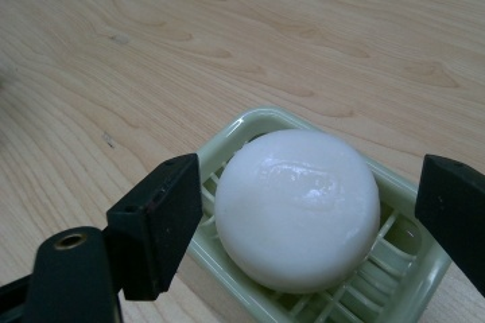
I need the width of the round white soap bar at (298, 210). Say it as you would aloud.
Answer:
six centimetres
Depth reading at the round white soap bar at (298, 210)? Say it as you would aloud.
Answer:
eleven centimetres
